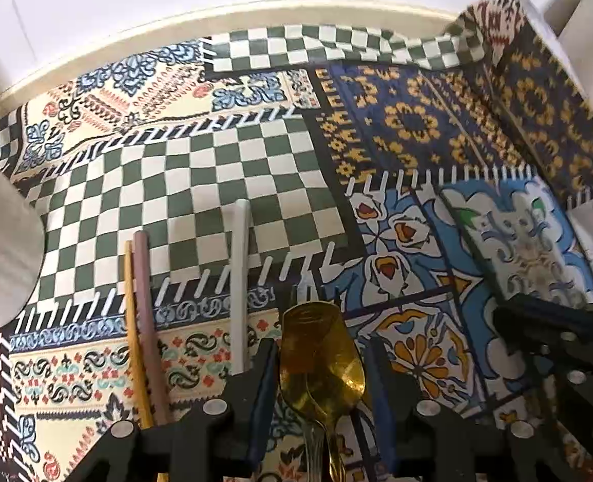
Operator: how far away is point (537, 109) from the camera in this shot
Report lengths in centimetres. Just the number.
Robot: 17.7
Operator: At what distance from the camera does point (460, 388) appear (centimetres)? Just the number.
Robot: 12.4
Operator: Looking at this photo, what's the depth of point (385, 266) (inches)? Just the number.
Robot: 5.9
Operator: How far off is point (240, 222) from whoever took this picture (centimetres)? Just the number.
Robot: 15.8
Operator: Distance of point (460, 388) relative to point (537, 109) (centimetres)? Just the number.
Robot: 21.5
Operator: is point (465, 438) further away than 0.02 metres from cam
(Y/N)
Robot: Y
